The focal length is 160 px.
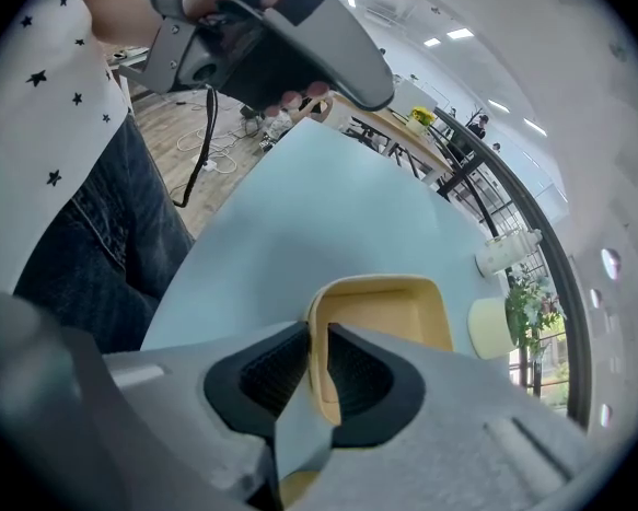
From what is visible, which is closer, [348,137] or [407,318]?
[407,318]

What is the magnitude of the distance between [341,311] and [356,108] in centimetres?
95.4

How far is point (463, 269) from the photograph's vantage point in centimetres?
33.2

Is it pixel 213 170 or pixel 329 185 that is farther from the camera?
pixel 213 170

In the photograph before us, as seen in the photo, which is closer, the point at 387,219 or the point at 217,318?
the point at 217,318

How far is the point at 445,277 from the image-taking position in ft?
0.954

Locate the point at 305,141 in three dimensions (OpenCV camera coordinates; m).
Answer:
(-0.028, -0.243, 0.304)

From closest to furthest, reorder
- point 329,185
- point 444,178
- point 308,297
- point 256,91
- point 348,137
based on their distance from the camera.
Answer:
point 256,91
point 308,297
point 329,185
point 348,137
point 444,178

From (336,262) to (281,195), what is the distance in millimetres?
125

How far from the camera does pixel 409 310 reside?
0.166m

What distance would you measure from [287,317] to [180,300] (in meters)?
0.112

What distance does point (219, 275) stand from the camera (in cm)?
16.0

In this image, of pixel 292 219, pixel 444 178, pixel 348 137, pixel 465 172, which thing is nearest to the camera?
pixel 292 219

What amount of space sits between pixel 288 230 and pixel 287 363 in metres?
0.158

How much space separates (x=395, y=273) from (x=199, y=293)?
260 millimetres

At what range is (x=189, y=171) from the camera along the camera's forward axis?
0.956m

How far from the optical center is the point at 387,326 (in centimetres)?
16.0

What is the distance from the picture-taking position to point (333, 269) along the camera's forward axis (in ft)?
0.690

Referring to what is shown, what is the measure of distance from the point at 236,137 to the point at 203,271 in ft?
5.663

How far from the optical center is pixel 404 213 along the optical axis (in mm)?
320

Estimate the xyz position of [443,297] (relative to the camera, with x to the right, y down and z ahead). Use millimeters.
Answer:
(232, 82, 266)

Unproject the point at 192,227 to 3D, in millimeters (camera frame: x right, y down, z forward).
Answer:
(-776, -159, 849)

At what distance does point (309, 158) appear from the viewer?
28.4cm
